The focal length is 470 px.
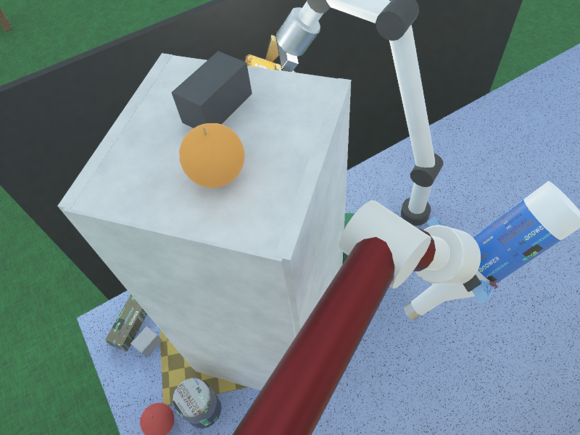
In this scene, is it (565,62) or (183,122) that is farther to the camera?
(565,62)

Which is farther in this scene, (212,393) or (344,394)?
(344,394)

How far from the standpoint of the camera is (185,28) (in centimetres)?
113.2

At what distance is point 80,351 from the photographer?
173.8 centimetres

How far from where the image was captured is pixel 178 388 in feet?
2.983

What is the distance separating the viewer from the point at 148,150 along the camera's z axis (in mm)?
565

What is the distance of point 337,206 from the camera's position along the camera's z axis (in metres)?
0.739

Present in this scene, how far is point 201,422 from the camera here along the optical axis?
927 mm

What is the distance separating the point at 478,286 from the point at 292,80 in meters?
0.377

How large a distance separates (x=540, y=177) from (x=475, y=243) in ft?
2.495

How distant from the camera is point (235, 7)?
1.164m

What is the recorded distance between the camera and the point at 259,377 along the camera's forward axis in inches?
35.83

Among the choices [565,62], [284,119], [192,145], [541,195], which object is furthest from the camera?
[565,62]

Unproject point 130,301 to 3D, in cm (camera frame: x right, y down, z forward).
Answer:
(-37.6, 19.7, 111.0)

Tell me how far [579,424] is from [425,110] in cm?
69.3

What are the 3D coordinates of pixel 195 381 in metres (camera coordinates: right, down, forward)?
(-0.183, 0.318, 0.914)

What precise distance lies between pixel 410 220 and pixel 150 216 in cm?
82.6

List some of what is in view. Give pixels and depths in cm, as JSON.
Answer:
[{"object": "block", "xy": [213, 90], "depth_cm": 54.3}, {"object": "bottle", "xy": [510, 243], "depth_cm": 67.5}, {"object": "jar", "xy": [197, 403], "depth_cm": 89.1}]
